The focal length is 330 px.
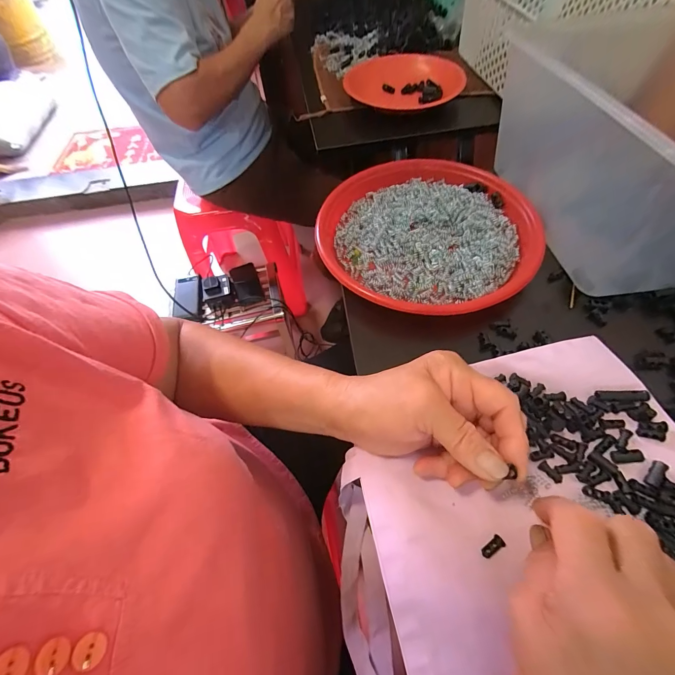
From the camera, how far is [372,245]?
14.82 inches

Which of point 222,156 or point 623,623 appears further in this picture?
point 222,156

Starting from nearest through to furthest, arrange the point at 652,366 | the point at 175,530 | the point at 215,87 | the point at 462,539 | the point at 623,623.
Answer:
1. the point at 623,623
2. the point at 175,530
3. the point at 462,539
4. the point at 652,366
5. the point at 215,87

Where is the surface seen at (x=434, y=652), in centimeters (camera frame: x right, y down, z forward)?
(5.8, 18.8, 20.0)

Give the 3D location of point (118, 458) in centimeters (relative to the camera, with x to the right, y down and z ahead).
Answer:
(-11.8, 6.6, 18.0)

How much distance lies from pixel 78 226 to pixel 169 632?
6.671 feet

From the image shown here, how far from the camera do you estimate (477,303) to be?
310 millimetres

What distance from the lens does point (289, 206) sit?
843mm

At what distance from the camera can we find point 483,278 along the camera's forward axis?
34.4cm

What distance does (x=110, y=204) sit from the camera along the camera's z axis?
164.8cm

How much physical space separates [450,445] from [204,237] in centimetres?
95.3

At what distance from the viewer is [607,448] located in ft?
0.833

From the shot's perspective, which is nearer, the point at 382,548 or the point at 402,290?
the point at 382,548

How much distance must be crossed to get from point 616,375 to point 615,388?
0.038 feet

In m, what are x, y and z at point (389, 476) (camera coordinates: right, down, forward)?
(0.040, 0.105, 0.252)

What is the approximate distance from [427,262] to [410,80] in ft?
1.354

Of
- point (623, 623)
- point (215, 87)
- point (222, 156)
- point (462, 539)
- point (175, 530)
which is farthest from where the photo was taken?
point (222, 156)

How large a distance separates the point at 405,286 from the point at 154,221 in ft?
5.451

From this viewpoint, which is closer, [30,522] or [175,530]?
[30,522]

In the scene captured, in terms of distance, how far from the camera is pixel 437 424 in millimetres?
206

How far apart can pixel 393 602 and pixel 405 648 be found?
0.023 metres

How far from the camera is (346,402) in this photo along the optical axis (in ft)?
0.769

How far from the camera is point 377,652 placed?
264 mm
